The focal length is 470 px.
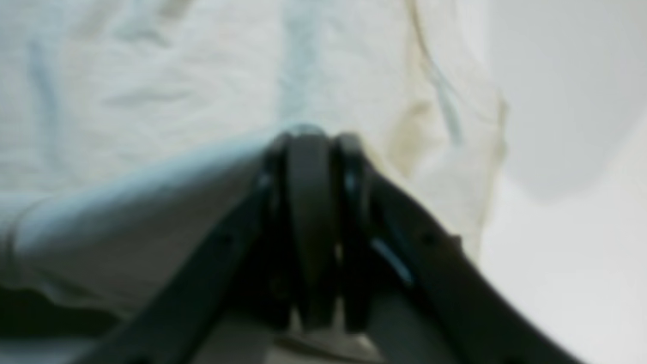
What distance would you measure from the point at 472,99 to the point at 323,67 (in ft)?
0.281

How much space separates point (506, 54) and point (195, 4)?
18.8 cm

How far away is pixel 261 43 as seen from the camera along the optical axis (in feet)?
0.904

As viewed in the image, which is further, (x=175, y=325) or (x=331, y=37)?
(x=331, y=37)

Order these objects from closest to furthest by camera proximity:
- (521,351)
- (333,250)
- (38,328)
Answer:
(521,351), (333,250), (38,328)

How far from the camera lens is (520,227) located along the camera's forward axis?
23.8cm

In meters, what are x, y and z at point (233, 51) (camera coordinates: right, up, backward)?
(-0.051, 0.074, -0.273)

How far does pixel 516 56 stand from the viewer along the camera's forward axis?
0.284 m

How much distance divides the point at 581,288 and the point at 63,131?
0.274m

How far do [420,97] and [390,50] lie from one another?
0.032 meters

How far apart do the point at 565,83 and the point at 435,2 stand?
0.303ft

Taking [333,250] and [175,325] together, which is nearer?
[175,325]

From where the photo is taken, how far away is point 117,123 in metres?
0.251

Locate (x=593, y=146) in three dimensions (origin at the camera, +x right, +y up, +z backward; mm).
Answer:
(150, 20, -260)

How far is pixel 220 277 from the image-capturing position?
0.075 meters

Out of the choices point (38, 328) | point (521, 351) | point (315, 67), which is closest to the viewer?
point (521, 351)

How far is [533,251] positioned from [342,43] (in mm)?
151

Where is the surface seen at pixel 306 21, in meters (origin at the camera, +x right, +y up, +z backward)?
(-0.010, 0.094, -0.282)

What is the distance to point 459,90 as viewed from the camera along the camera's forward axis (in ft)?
0.884

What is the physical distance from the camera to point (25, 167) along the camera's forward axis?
0.783 feet

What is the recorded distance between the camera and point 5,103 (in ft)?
0.835

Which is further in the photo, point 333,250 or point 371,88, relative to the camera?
point 371,88

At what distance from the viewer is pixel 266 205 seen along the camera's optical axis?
0.094 metres
